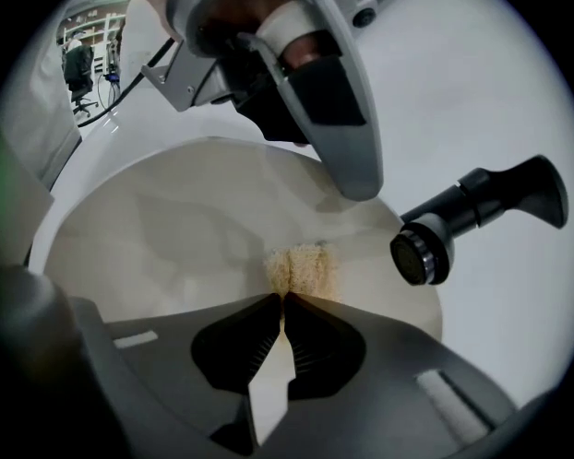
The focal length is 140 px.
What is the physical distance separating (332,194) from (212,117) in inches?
6.86

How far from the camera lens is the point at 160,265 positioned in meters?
0.104

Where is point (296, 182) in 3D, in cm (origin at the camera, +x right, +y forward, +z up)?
(0.7, 9.8, 3.4)

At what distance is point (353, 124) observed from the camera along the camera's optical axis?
41mm

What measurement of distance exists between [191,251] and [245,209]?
2.51 inches

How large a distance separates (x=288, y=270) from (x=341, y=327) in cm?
6.5

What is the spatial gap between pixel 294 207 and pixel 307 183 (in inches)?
0.84

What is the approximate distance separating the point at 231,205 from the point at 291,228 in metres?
0.052

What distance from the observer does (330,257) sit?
123 millimetres

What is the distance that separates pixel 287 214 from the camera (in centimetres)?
11.0

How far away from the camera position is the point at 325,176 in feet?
0.303

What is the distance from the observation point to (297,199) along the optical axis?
0.344 feet

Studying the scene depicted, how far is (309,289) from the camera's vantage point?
0.117 metres

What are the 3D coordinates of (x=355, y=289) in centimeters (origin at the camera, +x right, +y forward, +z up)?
(6.2, 11.3, -5.5)

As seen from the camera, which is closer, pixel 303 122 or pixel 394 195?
pixel 303 122

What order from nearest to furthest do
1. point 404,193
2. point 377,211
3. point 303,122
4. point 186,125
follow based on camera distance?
point 303,122 < point 377,211 < point 186,125 < point 404,193

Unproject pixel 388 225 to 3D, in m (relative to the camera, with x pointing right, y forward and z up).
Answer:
(0.078, 0.093, 0.003)

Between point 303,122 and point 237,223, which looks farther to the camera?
point 237,223

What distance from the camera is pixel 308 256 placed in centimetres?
11.8

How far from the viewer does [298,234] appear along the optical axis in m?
0.114

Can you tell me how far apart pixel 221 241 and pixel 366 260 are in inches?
4.91

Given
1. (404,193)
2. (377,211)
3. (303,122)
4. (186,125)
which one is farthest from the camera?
(404,193)

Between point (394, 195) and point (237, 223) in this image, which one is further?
point (394, 195)
